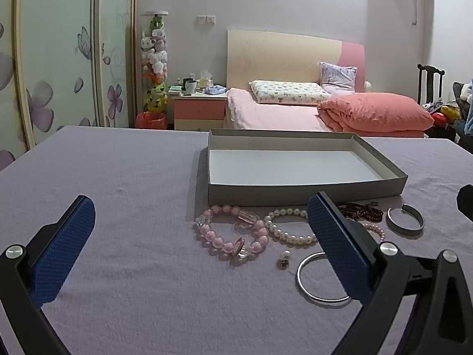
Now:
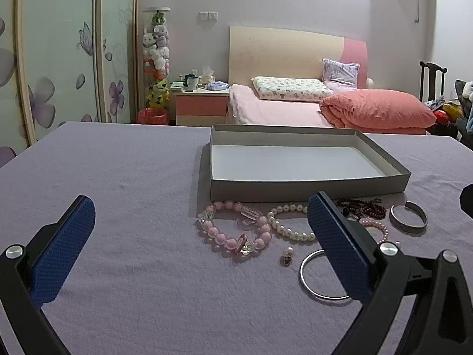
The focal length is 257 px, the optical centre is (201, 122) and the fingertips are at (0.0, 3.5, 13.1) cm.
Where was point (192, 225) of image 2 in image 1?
[189, 229]
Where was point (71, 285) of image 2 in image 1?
[71, 288]
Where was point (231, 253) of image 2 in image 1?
[228, 256]
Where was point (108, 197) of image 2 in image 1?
[106, 202]
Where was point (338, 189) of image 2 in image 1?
[335, 192]
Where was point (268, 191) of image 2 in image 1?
[265, 195]
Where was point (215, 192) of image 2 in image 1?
[213, 196]
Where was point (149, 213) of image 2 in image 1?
[147, 217]
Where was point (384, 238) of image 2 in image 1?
[382, 239]
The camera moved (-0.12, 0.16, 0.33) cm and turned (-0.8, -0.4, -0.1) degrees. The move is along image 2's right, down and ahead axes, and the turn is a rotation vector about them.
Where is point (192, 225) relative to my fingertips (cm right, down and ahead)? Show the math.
Match in image 1: (189, 229)
Lens distortion: small
Corrected for the turn = (189, 229) rotated by (0.8, 0.4, 0.1) degrees = (191, 225)
Parallax in x = 191 - 192 = -1 px, too small to triangulate
Depth by eye ≈ 27.7 cm
Right of the camera ≈ -1.0 cm
Down from the camera ≈ 11.7 cm
From the fingertips = (right, down, depth) - fingertips = (-1.0, 11.7, 27.7) - (0.0, 3.5, 13.1) = (-1.0, 8.2, 14.6) cm
Is that point where the fingertips would close? no
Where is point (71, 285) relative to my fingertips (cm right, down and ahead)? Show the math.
Match in image 1: (71, 288)
Lens distortion: too large to triangulate
Depth by eye ≈ 18.0 cm
Right of the camera ≈ -12.0 cm
Down from the camera ≈ 15.1 cm
From the fingertips = (right, down, depth) - fingertips = (-12.0, 15.1, 18.0) - (0.0, 3.5, 13.1) = (-12.0, 11.6, 4.9) cm
Is that point where the fingertips would close? no
